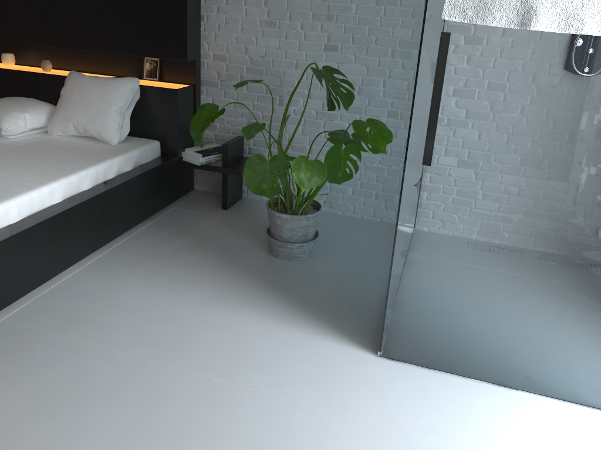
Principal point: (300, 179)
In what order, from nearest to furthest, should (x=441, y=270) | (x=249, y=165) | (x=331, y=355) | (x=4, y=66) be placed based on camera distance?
(x=441, y=270) < (x=331, y=355) < (x=249, y=165) < (x=4, y=66)

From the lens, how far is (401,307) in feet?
6.53

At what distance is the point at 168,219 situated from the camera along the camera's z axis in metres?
3.24

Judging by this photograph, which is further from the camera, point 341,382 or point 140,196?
point 140,196

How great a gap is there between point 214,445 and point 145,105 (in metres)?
2.29

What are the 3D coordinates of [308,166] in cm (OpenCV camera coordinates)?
(3, -5, 220)

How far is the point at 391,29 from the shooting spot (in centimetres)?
305

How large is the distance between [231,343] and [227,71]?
1.92 metres

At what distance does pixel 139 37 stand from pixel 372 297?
2201 millimetres

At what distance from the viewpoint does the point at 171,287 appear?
8.14 feet

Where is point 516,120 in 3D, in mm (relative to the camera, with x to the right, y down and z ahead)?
(696, -187, 1672)

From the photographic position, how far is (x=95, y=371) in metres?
1.91

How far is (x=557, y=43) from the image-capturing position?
1574 millimetres

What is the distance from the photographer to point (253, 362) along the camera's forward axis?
6.59 ft

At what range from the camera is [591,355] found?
183cm

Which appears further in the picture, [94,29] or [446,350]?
[94,29]

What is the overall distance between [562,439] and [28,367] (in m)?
1.89

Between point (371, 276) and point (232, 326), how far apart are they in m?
0.83

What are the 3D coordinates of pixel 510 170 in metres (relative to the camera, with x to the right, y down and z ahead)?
(0.70, -0.03, 1.72)

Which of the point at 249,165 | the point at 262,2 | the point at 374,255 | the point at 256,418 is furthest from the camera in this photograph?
the point at 262,2

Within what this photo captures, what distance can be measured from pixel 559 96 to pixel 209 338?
1.58m

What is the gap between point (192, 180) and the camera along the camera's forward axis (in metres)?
3.64

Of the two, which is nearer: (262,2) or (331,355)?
(331,355)
